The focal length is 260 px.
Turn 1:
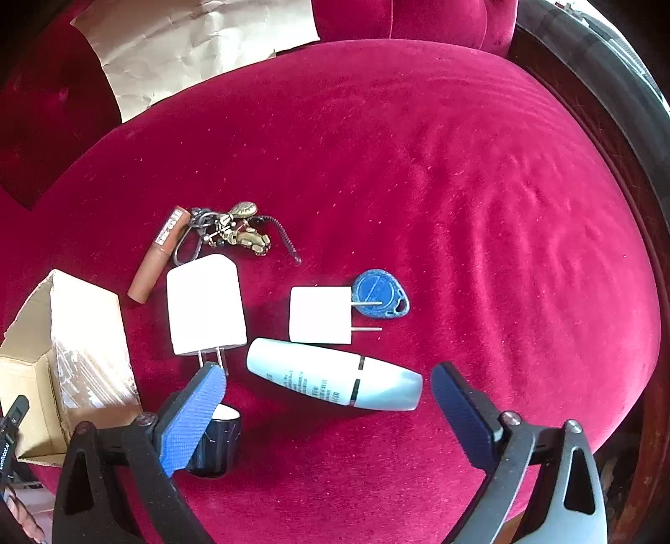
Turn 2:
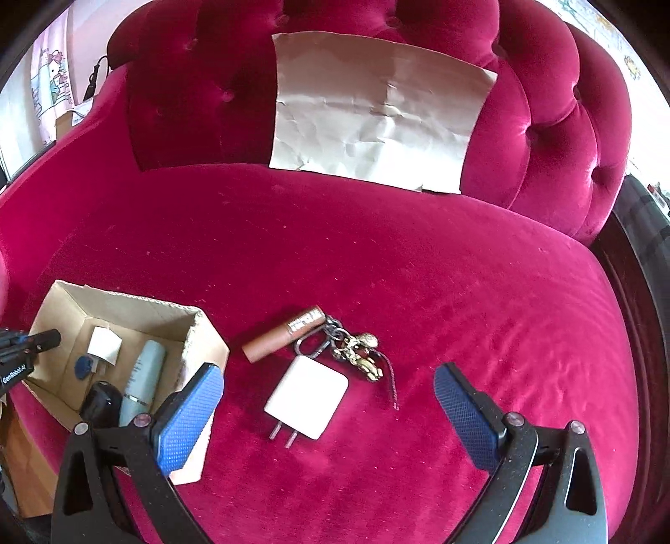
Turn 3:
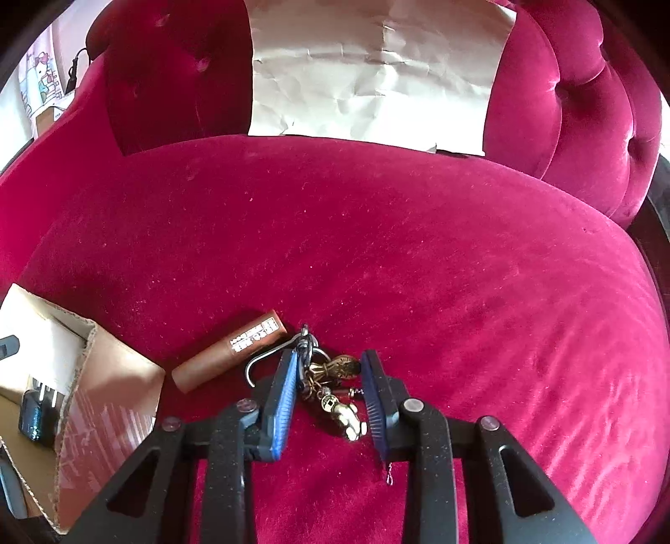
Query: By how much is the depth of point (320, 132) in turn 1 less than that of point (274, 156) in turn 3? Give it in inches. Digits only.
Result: 2.7
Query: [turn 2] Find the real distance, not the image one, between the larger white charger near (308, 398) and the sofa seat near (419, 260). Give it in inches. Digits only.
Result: 7.3
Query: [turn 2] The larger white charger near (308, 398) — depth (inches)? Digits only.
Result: 6.5
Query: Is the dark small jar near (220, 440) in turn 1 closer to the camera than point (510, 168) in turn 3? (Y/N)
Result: Y
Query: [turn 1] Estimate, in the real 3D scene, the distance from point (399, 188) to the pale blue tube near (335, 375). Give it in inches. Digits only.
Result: 4.9
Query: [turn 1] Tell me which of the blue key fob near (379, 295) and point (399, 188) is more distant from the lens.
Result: point (399, 188)
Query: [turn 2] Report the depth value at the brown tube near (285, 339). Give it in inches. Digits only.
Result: 8.0
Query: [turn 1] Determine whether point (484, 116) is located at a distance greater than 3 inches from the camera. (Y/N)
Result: Y
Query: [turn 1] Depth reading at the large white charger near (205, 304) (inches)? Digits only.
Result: 5.0
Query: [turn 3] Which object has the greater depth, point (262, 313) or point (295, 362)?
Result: point (262, 313)
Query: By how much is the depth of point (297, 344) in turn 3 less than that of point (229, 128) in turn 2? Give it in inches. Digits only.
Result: 9.7
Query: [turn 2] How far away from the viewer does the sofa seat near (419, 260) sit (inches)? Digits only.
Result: 10.5
